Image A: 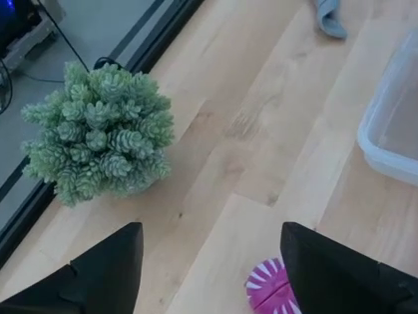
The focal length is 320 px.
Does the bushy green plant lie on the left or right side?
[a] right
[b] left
b

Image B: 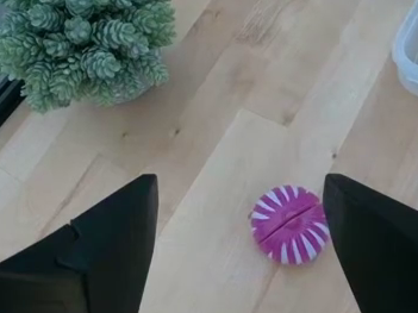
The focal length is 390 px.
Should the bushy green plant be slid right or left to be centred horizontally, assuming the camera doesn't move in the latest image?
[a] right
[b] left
a

